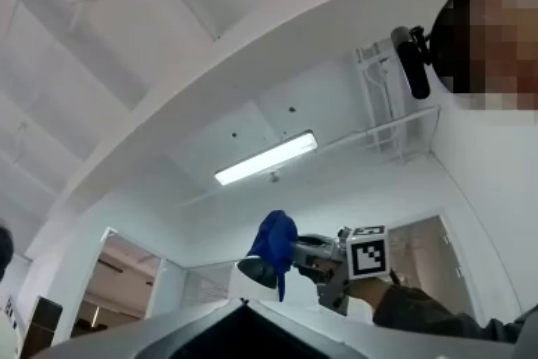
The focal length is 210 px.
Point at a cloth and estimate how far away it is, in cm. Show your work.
Location: (277, 242)
Endpoints: (250, 248), (292, 258)
Size in pixels = √((292 − 250)² + (258 − 248)²) = 43 px
Actual size ≈ 7.7 cm
Depth = focal length × actual size ÷ size in pixels = 210 × 7.7 ÷ 43 = 37.6 cm
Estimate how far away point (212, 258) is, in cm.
312.1
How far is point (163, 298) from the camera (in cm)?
277.3
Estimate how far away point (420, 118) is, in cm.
218.4
